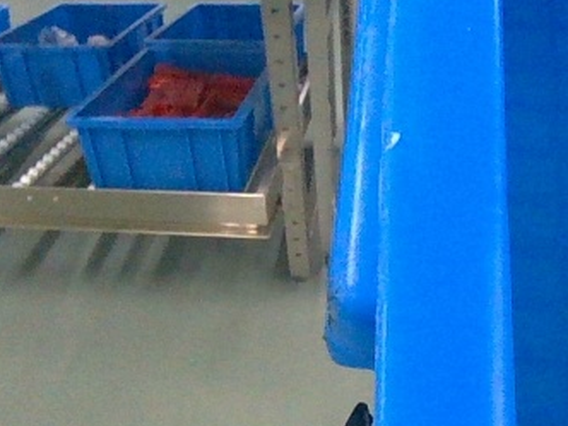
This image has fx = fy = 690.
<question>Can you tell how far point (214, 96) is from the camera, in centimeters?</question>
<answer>167.1 cm</answer>
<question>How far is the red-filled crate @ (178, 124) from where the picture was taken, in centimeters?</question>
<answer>136.4 cm</answer>
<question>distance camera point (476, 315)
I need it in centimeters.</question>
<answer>7.1 cm</answer>
